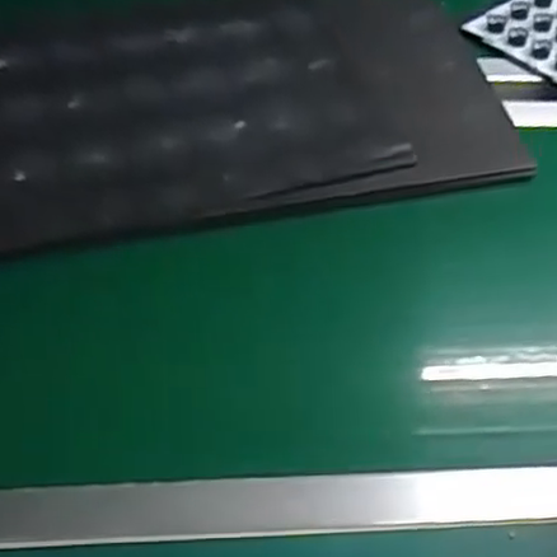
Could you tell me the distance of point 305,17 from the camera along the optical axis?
0.954 metres

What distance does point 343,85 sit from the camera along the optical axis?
0.857 metres

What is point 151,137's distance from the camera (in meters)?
0.818

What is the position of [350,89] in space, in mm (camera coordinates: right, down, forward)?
(75, -184, 855)

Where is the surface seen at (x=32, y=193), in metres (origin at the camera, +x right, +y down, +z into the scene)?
(-0.205, -0.068, 0.772)

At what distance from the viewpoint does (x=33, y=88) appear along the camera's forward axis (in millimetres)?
864

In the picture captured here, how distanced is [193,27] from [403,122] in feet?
0.884

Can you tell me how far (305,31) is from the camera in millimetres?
930

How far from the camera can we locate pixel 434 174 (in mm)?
786

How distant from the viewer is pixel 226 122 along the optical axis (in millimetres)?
824

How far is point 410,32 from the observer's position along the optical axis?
0.927m

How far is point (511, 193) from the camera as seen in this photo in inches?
30.36

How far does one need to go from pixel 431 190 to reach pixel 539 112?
0.500 feet

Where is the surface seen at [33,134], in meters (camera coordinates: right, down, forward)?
(-0.213, -0.125, 0.817)

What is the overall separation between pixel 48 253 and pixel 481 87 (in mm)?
449

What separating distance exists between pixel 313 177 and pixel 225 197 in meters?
0.081
